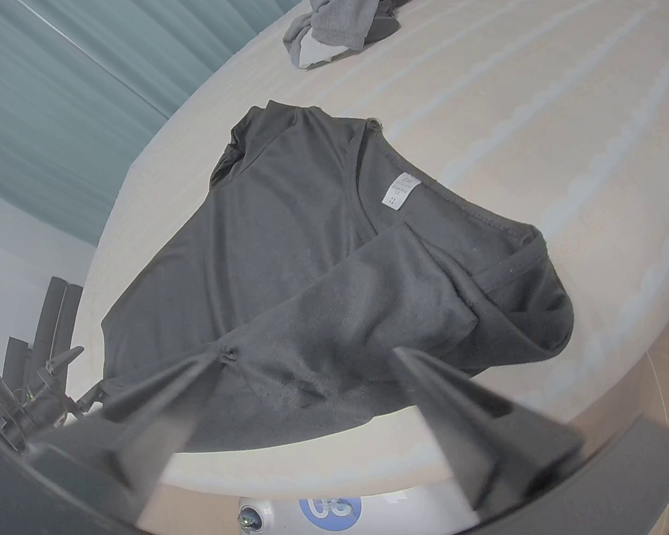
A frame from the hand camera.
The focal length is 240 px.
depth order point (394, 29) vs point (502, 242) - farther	point (394, 29)
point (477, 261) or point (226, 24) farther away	point (226, 24)
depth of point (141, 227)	46.6 cm
